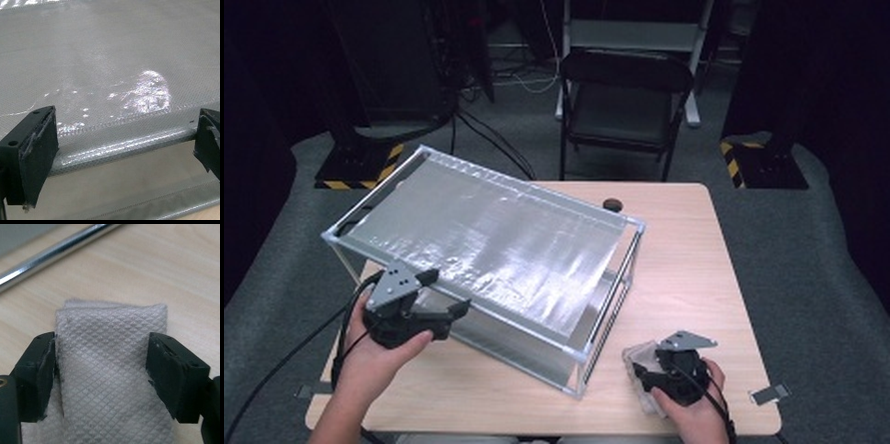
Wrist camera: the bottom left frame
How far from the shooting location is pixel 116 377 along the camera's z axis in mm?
99

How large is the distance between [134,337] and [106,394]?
32 millimetres

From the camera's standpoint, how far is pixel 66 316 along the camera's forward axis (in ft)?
0.345

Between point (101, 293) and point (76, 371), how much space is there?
65 millimetres

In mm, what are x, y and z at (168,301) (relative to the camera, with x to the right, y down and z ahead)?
(40, -22, 143)

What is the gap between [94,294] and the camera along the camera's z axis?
0.464 feet

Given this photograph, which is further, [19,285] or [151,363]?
[19,285]

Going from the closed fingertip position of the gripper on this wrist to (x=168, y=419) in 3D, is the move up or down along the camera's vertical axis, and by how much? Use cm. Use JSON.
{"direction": "down", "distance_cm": 3.2}

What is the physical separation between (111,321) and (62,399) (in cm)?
4.5

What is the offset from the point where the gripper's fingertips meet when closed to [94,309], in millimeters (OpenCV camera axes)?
(-2, -20, -3)

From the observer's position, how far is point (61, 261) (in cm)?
15.2

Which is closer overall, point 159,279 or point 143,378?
point 143,378

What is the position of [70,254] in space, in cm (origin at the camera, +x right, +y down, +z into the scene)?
(-3.1, -6.3, 15.5)

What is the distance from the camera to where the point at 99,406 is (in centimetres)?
9.2

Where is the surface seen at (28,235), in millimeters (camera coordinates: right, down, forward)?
(-70, -84, 161)

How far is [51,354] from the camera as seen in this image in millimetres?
85

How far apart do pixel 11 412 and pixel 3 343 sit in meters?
0.086

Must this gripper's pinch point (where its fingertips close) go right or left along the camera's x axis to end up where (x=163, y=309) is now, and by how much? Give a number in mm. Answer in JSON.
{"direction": "right", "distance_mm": 34}

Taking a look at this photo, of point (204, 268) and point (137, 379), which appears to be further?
point (204, 268)

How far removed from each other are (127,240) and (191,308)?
0.074 metres

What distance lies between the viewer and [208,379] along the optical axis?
0.070 metres

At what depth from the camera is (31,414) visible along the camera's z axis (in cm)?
6.8

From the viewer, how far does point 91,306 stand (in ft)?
0.398

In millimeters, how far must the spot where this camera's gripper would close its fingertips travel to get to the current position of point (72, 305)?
37

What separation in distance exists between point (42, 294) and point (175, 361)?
103 mm
